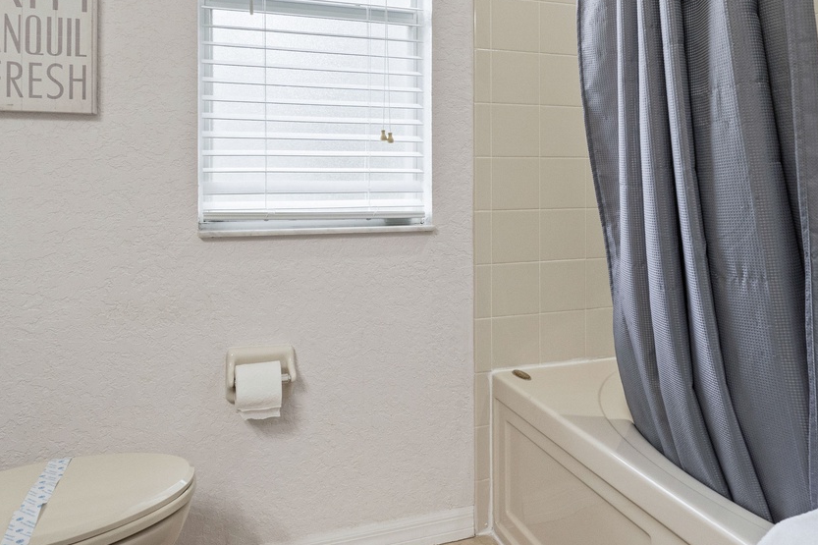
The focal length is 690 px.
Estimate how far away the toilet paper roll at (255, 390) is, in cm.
168.6
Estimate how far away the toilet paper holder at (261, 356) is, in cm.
175.2
